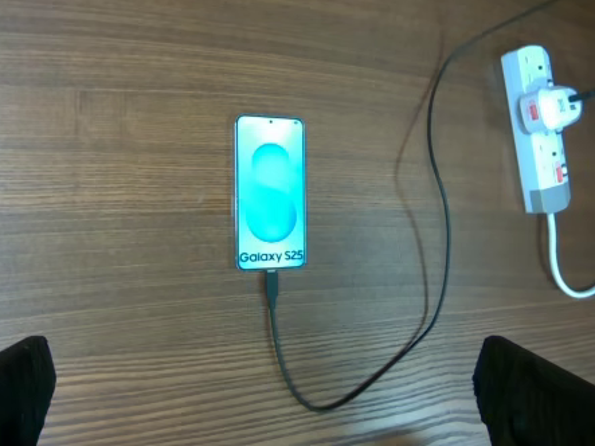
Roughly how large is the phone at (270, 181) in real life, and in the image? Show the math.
Actual size ~ 14.5 cm
Endpoints: (270, 117), (270, 269)
Size in pixels = 269 - 117 = 152 px
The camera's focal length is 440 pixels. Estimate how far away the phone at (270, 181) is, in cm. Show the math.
Distance from the camera = focal length * actual size / size in pixels = 440 * 14.5 / 152 = 42.0 cm
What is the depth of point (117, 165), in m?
0.38
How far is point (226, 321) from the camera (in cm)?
40.6
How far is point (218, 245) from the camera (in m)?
0.41
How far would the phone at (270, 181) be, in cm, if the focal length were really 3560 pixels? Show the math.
Distance from the camera = focal length * actual size / size in pixels = 3560 * 14.5 / 152 = 339.6 cm
